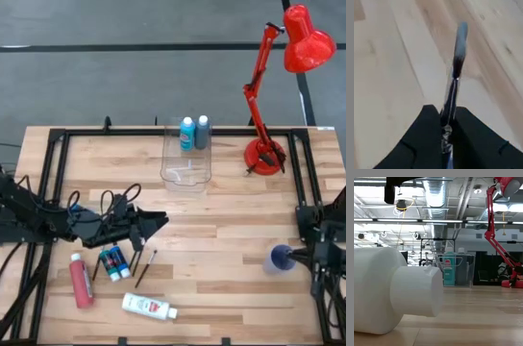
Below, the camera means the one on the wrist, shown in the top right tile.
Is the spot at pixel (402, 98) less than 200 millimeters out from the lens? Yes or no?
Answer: No
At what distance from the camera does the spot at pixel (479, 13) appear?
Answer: It's roughly 478 millimeters from the lens.
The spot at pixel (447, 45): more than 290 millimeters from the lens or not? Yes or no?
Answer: Yes
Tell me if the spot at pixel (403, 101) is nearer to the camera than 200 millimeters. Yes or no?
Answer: No
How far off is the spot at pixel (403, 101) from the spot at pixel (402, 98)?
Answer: approx 4 millimeters
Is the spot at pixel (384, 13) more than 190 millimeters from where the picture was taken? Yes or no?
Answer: Yes
